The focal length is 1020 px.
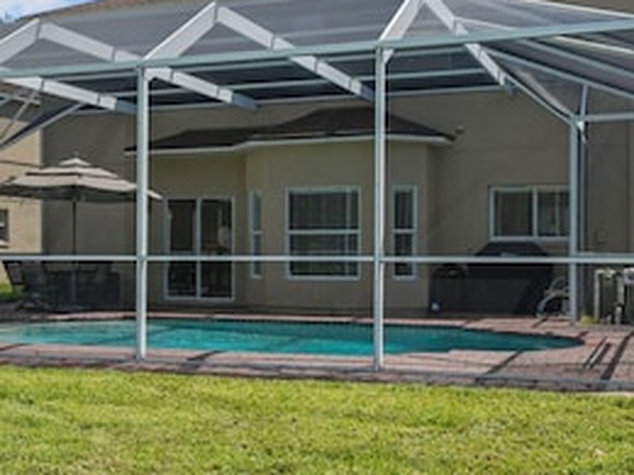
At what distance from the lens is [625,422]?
642 centimetres

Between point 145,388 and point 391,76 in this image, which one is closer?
point 145,388

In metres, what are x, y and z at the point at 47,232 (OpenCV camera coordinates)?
(-5.31, -0.10, 19.93)

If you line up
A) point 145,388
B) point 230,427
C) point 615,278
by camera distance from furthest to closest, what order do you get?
point 615,278, point 145,388, point 230,427

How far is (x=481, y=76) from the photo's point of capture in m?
15.9

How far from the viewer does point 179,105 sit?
18.6 metres

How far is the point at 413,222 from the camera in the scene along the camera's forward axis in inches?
650

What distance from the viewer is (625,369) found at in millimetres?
8964

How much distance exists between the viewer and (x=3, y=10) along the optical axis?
157 feet

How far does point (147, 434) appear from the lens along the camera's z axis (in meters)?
6.09

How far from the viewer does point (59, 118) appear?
17.6 meters

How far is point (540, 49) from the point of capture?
12393mm

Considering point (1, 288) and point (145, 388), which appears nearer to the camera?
point (145, 388)

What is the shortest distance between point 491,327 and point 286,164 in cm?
513

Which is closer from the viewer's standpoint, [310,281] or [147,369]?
[147,369]

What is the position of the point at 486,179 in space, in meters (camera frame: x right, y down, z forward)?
(2.73, -0.95, 16.73)

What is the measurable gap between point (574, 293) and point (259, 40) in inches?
221

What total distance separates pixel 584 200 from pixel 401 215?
9.30 ft

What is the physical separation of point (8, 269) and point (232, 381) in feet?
35.8

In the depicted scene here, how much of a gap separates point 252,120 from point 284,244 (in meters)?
2.62

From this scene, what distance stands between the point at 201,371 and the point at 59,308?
7785 millimetres

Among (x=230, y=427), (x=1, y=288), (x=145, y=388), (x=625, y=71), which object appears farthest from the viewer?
(x=1, y=288)

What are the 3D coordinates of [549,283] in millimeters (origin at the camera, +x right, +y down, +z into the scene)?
(3556, 709, 15860)
